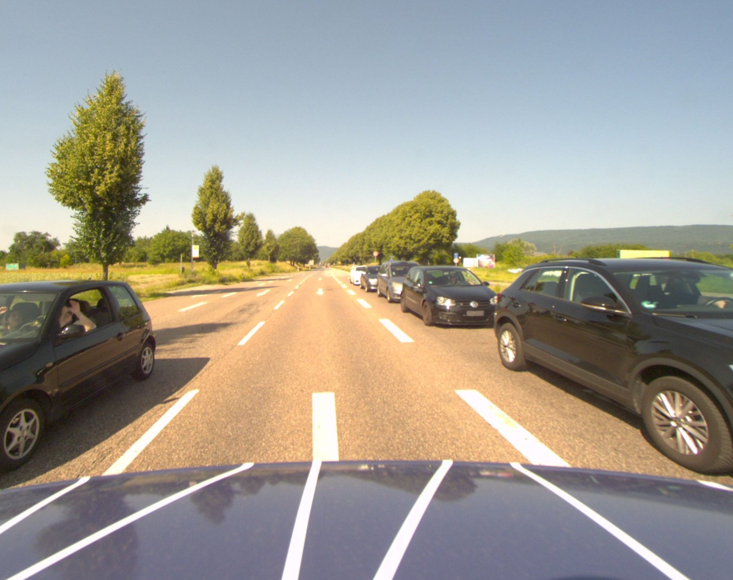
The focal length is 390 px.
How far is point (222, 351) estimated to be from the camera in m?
7.39

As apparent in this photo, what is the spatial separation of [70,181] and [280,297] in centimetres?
1078

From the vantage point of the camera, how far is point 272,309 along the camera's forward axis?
1397cm

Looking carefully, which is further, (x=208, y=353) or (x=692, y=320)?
(x=208, y=353)

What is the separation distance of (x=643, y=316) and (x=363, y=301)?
12.6 m

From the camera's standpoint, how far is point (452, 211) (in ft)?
257

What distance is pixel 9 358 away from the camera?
3.11 meters

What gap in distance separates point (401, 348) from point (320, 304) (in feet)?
27.2

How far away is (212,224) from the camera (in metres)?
35.4

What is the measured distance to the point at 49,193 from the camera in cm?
1622

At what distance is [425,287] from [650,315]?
5.88m

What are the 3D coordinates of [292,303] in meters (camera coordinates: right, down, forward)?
(-3.21, 0.55, 16.25)

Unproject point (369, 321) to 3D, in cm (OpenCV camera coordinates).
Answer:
(3, 88, 1107)

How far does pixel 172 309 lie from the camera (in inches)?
560

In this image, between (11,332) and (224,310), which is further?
(224,310)

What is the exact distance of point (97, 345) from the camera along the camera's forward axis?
154 inches

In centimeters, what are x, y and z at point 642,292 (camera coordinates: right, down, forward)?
(266, 0, 417)

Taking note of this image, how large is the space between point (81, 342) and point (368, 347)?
5039 millimetres

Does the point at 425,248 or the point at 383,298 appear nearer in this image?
the point at 383,298

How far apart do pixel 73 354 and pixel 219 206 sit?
1363 inches

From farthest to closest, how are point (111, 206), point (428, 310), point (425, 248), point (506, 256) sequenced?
point (506, 256) > point (425, 248) > point (111, 206) > point (428, 310)

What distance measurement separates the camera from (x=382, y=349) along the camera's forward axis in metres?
7.64

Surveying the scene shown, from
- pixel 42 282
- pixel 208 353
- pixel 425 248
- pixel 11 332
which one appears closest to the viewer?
pixel 11 332
